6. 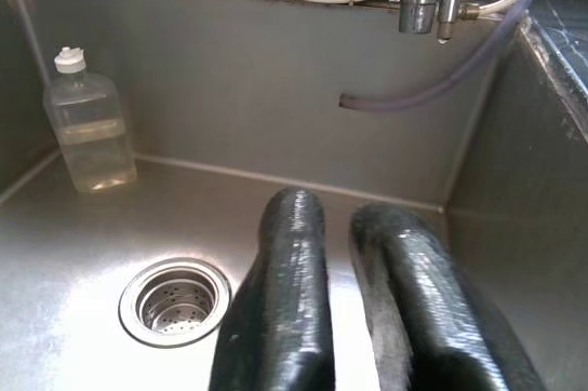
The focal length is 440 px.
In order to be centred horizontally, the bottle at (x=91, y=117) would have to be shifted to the right.
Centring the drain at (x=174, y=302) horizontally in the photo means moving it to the right.
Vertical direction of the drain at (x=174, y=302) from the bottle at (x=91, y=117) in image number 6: down
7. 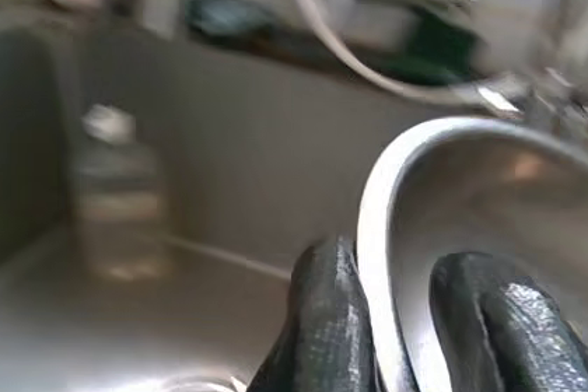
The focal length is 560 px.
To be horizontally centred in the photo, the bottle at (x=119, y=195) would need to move right.
